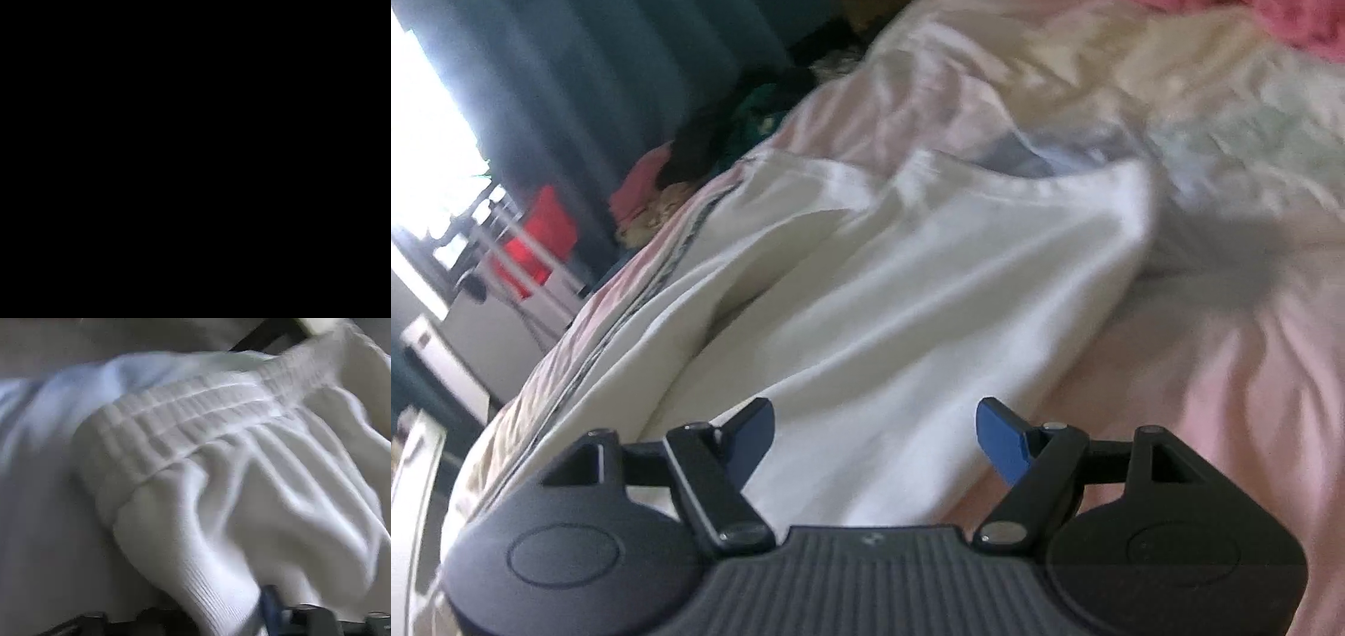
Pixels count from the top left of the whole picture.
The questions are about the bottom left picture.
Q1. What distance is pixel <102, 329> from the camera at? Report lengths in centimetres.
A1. about 108 cm

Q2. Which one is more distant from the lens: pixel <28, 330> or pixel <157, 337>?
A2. pixel <157, 337>

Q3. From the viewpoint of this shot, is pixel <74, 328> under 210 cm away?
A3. yes

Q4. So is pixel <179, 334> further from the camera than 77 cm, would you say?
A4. yes

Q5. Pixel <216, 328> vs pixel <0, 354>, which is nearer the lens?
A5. pixel <0, 354>

